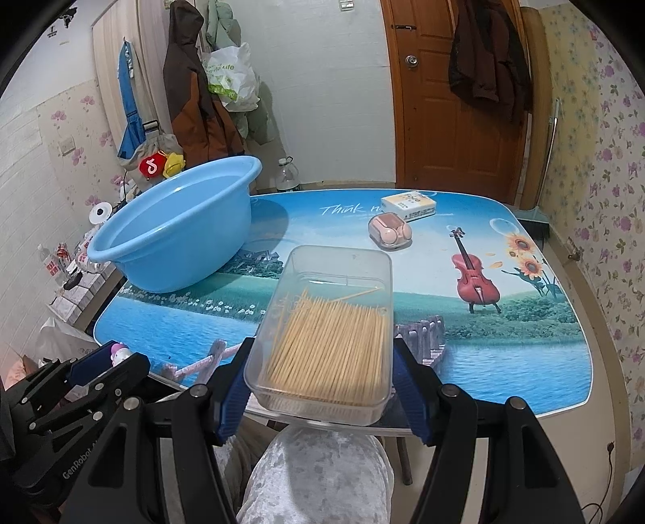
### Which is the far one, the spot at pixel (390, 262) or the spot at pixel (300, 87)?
spot at pixel (300, 87)

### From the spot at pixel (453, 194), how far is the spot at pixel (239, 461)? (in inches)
19.5

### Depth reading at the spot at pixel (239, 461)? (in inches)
8.8

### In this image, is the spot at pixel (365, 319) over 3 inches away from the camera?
yes

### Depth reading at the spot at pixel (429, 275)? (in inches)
8.9

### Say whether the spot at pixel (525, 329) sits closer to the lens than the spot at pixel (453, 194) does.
yes

